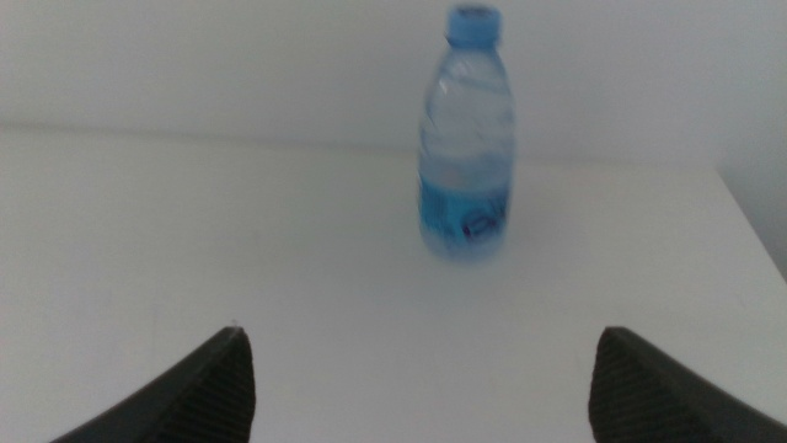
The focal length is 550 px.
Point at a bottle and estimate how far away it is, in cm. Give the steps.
Location: (469, 145)
Edges: (419, 131), (513, 134)
Span in the image = √((513 − 419)² + (134 − 131)²) = 94 px
Physical span ≈ 6.2 cm
Depth = focal length × physical span ÷ span in the image = 550 × 6.2 ÷ 94 = 36.3 cm
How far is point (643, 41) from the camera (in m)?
0.453
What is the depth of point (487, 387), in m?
0.316
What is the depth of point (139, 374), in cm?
32.4
